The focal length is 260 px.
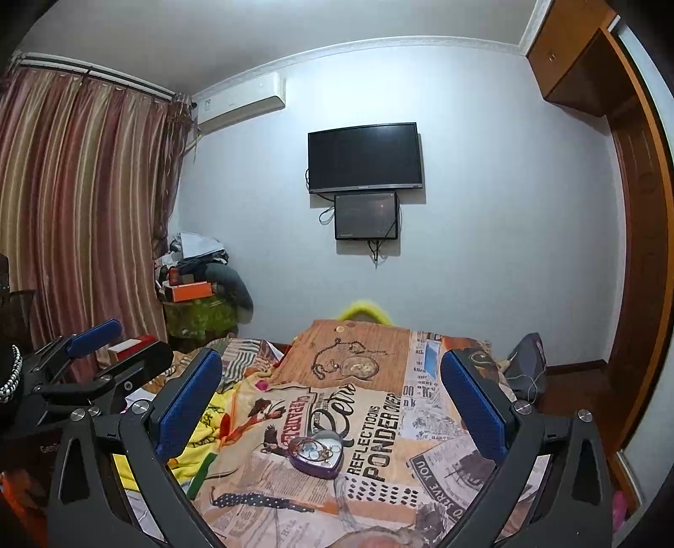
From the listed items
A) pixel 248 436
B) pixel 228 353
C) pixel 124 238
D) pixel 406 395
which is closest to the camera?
pixel 248 436

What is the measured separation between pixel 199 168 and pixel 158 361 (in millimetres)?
2402

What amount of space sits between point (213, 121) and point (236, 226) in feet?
3.306

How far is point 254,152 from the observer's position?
71.12 inches

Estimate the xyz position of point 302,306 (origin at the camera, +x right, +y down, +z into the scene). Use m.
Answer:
(-0.189, 0.194, 1.853)

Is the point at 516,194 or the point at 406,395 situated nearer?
the point at 406,395

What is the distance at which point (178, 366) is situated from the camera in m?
0.987

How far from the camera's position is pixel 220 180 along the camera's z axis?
193.7 centimetres

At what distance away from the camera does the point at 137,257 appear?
1597 millimetres

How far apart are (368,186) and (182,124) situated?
1894mm

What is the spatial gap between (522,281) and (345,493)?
5.376 ft

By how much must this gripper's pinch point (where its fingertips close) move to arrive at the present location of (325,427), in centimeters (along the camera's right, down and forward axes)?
(-0.9, 27.1, 35.0)

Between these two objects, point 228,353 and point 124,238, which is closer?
point 228,353

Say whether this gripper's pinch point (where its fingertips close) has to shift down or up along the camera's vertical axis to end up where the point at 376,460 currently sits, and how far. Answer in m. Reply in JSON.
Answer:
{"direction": "down", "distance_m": 0.297}

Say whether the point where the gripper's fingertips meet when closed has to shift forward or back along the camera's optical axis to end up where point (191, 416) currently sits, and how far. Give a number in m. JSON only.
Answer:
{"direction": "back", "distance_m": 0.048}

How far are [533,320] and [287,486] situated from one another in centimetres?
177.8

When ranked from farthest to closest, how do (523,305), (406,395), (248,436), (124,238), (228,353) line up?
(124,238), (523,305), (228,353), (406,395), (248,436)

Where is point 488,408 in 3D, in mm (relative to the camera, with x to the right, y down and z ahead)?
(60, 48, 75)

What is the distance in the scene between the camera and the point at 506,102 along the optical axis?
116.9 cm

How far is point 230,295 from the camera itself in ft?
6.064

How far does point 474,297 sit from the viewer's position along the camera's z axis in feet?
4.830

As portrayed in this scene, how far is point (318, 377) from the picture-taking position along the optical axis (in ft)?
2.579

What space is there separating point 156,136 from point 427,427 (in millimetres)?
2649

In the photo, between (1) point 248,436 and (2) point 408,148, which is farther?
(2) point 408,148

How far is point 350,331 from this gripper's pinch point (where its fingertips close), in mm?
896

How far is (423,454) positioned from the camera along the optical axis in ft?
1.256

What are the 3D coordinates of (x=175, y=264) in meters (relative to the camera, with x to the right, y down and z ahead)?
(-1.166, -0.111, 1.724)
